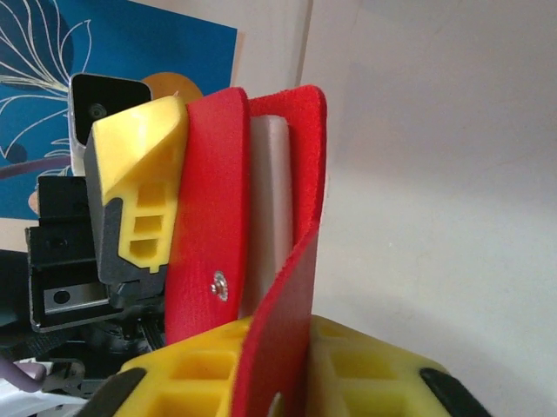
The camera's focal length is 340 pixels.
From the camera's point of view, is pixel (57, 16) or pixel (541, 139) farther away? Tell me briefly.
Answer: Pixel (57, 16).
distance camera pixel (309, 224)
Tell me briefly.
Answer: About 75mm from the camera.
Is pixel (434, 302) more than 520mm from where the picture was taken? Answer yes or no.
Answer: no
